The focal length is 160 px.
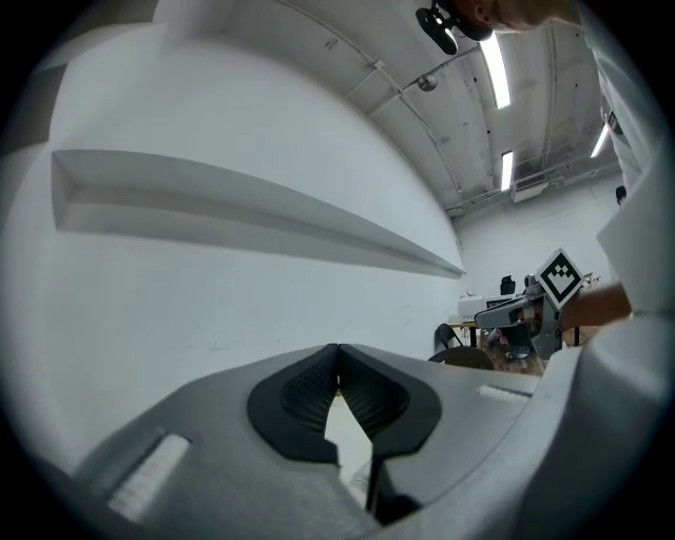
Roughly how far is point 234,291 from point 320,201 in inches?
15.58

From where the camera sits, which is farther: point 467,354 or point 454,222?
point 454,222

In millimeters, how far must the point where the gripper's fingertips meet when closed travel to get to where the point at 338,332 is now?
561

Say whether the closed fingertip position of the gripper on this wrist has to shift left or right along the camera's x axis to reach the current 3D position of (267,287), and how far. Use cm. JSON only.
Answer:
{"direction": "left", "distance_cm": 23.5}

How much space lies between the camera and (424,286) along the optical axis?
1425 mm

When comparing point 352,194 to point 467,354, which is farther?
point 467,354

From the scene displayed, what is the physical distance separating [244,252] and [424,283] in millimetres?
1523

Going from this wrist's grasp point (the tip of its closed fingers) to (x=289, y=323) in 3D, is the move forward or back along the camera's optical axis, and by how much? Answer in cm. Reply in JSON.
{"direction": "forward", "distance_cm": 39.8}

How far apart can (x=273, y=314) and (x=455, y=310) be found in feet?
9.428

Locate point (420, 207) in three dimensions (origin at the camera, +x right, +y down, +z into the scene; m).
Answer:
(0.863, -0.637, 1.496)

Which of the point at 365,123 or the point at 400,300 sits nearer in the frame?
the point at 400,300

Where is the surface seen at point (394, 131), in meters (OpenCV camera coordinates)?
(0.751, -1.794, 1.640)

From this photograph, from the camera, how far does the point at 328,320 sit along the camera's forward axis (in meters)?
0.615

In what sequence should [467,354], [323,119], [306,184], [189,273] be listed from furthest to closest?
[467,354] > [323,119] > [306,184] > [189,273]

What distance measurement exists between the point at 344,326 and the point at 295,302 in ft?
0.812

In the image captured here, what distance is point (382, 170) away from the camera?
40.69 inches

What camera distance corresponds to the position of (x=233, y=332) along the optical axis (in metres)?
0.388

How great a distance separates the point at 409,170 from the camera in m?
1.797

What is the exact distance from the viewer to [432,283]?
1646 millimetres

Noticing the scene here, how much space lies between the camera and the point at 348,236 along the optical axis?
0.825 m

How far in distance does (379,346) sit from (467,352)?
808 mm

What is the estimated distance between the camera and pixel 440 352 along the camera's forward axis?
1.083 m

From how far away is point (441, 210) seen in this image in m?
2.891

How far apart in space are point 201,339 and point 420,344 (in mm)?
1355

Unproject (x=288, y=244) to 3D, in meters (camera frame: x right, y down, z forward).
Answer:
(-0.184, -0.090, 0.579)

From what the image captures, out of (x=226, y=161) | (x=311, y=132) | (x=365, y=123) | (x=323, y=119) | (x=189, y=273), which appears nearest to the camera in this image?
(x=226, y=161)

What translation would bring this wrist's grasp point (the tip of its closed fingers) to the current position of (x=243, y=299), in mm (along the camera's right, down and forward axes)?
(-289, 39, 320)
